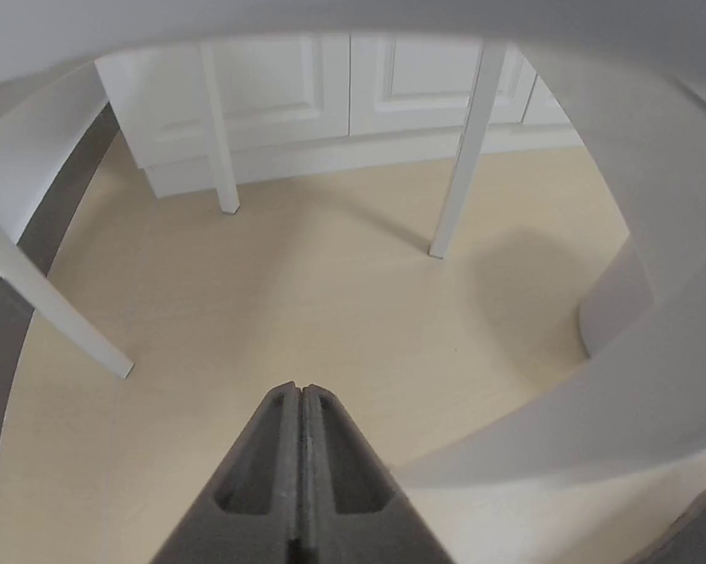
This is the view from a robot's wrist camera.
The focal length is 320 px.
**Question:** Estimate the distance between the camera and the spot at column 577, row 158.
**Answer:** around 718 mm

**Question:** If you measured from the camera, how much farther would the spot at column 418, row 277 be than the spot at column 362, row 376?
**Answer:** around 92 mm

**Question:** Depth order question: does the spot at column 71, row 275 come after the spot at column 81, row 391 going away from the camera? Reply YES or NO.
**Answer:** YES

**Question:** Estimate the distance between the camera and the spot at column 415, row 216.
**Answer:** around 566 mm

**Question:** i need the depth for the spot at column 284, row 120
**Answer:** around 495 mm

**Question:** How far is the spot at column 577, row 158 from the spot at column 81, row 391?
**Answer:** around 1119 mm

